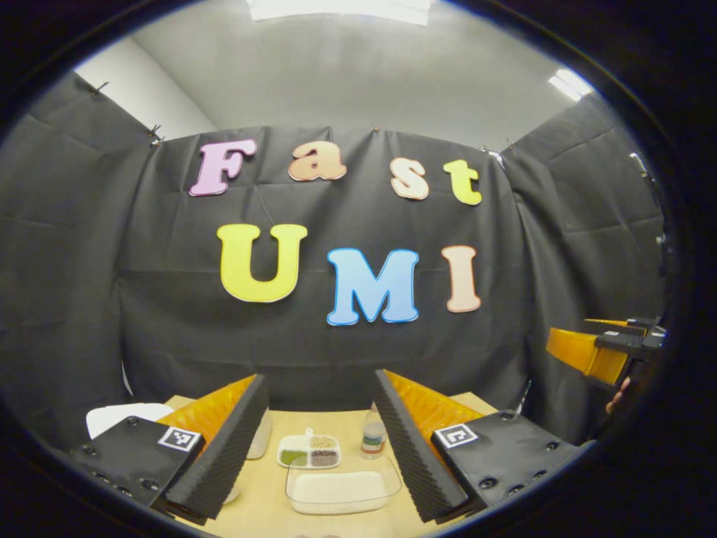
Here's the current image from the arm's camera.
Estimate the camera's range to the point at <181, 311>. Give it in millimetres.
~720 millimetres.

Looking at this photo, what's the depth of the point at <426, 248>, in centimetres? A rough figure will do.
~95 centimetres.

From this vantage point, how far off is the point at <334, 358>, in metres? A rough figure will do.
~0.84 metres.

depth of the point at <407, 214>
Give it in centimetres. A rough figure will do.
~96 centimetres.

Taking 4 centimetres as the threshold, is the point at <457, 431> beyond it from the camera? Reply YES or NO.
YES.

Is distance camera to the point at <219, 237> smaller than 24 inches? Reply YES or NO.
NO.

